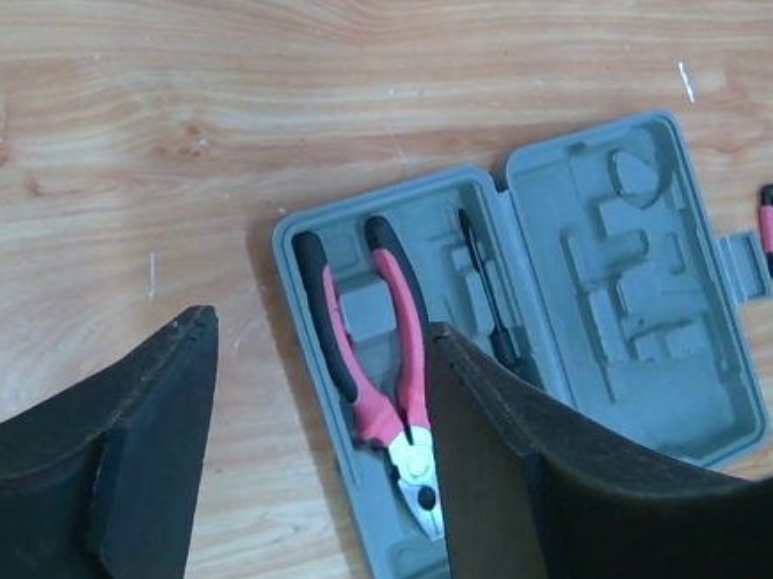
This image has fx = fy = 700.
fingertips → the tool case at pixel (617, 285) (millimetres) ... 287
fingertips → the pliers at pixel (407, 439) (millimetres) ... 204
